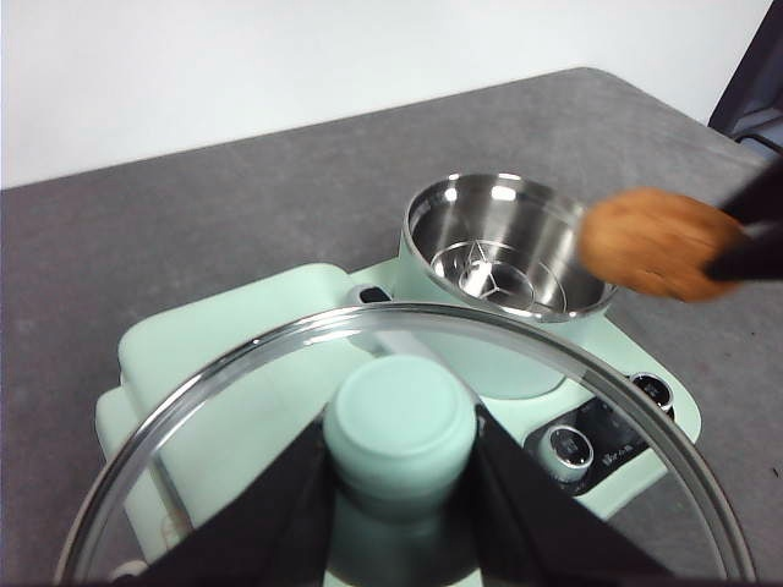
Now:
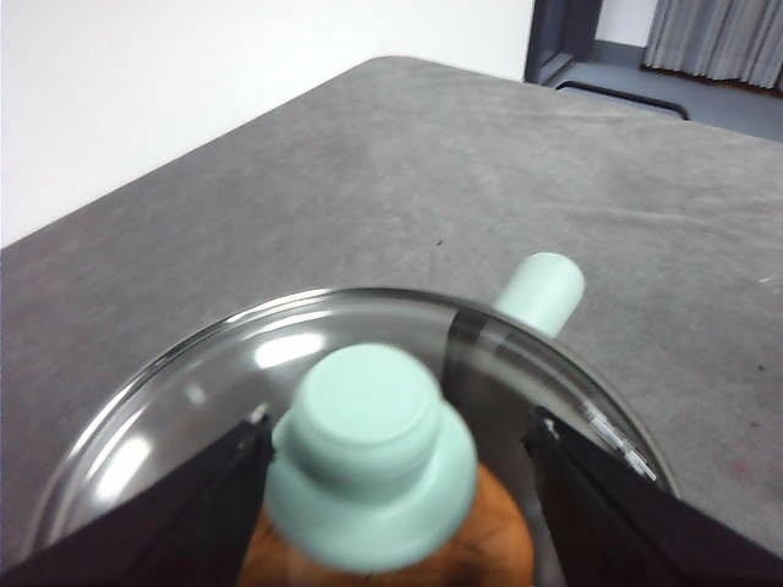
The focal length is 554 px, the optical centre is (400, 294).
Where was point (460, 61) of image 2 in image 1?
[653, 87]
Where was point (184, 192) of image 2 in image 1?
[426, 121]
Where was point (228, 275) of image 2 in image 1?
[443, 176]
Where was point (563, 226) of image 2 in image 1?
hidden
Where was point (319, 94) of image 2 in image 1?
[531, 83]
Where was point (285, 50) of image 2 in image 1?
[520, 46]
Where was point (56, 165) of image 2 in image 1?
[365, 82]
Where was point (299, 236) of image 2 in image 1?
[490, 168]
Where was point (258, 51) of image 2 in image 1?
[502, 42]
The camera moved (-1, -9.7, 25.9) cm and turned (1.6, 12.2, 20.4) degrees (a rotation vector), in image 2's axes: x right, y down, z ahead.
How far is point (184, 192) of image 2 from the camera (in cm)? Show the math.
Match in image 1: (426, 121)
Lens distortion: small
Without the rotation = (426, 121) rotated by (-1.6, -12.2, -20.4) degrees = (249, 156)
Shift in x = 249 − 184 = 65 px
Pixels from centre = 249 − 400 = -151 px
Depth = (focal length × move right − pixels from centre × move ahead) ÷ shift = (554 × (-1) − (-151) × 25.9) ÷ 65 = (-554 − (-3910.9)) ÷ 65 = 3356.9 ÷ 65 = 51.6 cm
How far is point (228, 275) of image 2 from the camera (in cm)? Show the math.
Match in image 1: (443, 176)
Lens distortion: small
Without the rotation = (443, 176) rotated by (-1.6, -12.2, -20.4) degrees = (285, 204)
Shift in y = 204 − 275 = -71 px
Pixels from centre = 204 − 294 = -90 px
Depth = (focal length × move down − pixels from centre × move ahead) ÷ shift = (554 × (-9.7) − (-90) × 25.9) ÷ (-71) = (-5373.8 − (-2331)) ÷ (-71) = -3042.8 ÷ (-71) = 42.9 cm
